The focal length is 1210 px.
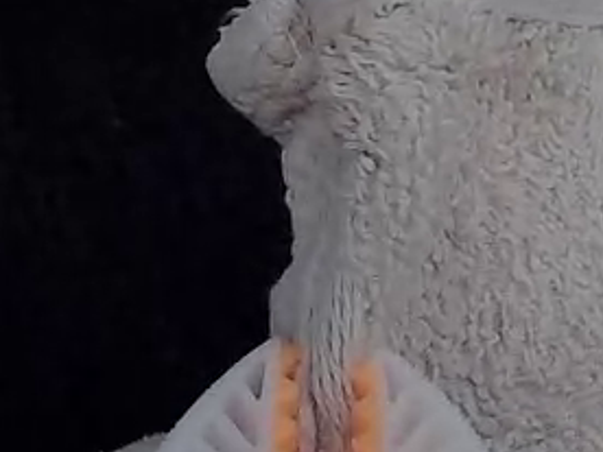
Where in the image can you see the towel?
(494, 219)

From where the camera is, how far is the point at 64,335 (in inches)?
7.61

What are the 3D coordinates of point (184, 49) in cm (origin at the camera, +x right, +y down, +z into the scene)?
(-2.2, -3.2, 22.0)

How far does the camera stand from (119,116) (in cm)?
21.1

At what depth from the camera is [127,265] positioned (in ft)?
0.66

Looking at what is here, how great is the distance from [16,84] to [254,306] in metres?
0.06

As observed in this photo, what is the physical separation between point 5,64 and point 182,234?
0.04 metres

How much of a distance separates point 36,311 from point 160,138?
0.04 m

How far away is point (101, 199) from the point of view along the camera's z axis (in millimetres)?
204

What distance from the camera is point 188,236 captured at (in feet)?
0.67

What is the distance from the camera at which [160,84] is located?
0.708ft

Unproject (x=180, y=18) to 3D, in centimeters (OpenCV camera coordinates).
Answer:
(-2.3, -3.9, 22.3)

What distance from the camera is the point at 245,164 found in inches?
8.41

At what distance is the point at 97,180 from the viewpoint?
0.674ft
